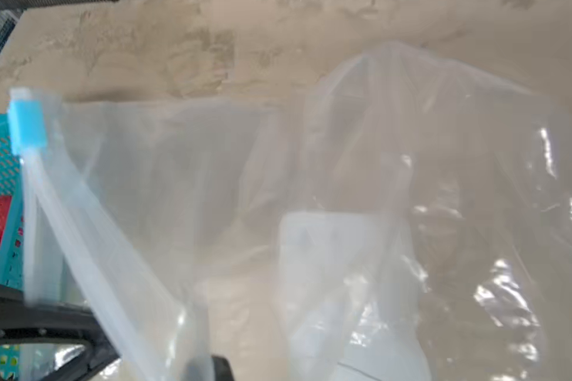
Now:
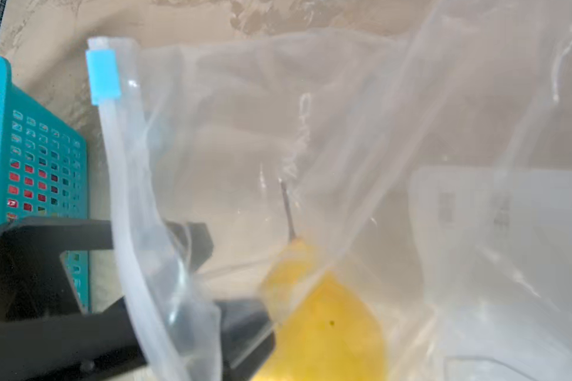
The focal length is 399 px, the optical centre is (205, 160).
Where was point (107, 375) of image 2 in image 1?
moved
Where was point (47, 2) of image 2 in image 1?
[58, 49]
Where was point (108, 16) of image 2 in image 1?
[121, 87]
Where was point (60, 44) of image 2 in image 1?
[66, 93]
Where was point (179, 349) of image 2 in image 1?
moved
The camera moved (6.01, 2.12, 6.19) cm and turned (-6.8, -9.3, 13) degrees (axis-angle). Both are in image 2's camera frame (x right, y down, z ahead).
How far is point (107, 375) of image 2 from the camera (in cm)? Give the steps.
Match in image 1: it moved, so can't triangulate
Depth by eye ≈ 8.8 cm
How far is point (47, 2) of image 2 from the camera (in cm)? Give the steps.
Match in image 1: (58, 49)
Lens distortion: small, but non-square pixels can throw off triangulation
Depth by eye ≈ 57.0 cm
